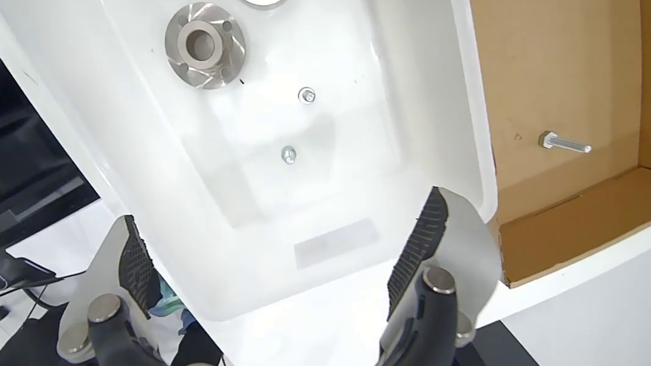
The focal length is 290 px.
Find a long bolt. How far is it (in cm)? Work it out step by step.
Pixel: (563, 141)
Edges: (539, 138), (590, 145)
Apparent size = √((590 - 539)² + (145 - 138)²) = 51 px
Real size ≈ 3.9 cm
Depth = focal length × real size / apparent size = 290 × 3.9 / 51 = 22.2 cm
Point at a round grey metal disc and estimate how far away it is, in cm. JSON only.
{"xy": [204, 46], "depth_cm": 19.5}
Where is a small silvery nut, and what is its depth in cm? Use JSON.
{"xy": [307, 96], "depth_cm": 23.0}
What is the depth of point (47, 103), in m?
0.22
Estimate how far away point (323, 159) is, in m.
0.25
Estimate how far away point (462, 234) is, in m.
0.09
